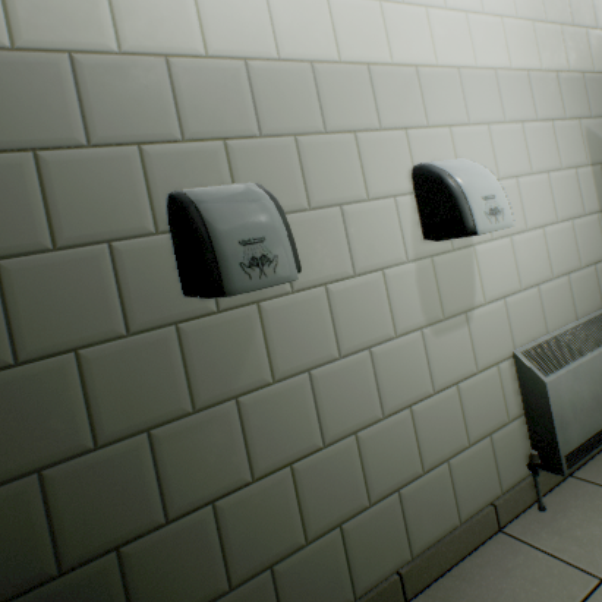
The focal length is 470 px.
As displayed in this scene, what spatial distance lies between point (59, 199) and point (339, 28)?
1115mm

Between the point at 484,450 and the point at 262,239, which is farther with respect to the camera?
the point at 484,450

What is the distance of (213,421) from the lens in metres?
1.36

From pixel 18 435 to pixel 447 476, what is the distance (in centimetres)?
142

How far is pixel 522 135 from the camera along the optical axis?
2088 mm

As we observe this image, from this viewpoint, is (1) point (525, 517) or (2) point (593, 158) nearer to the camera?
(1) point (525, 517)

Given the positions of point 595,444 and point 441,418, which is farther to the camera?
point 595,444

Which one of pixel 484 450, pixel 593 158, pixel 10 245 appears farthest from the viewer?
pixel 593 158

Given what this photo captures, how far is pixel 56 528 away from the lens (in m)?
1.18

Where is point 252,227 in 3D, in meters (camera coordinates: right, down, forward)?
(-0.12, -0.19, 1.19)

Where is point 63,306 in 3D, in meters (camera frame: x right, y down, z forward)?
(-0.58, 0.01, 1.17)

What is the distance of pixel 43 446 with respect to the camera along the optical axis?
3.79ft

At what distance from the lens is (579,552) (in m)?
1.72

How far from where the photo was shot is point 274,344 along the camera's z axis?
146 centimetres

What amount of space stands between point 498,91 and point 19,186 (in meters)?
1.93

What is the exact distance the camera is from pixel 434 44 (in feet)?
5.95

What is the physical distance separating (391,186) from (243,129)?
23.6 inches

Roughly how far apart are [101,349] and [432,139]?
1.41m

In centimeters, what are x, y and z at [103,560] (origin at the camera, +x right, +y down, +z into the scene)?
(-48, 62, 123)

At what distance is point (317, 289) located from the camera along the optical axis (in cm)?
153

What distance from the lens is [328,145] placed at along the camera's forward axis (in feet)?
5.10

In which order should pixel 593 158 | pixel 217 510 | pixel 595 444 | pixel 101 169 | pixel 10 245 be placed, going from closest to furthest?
pixel 10 245, pixel 101 169, pixel 217 510, pixel 595 444, pixel 593 158

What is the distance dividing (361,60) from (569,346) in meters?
1.50
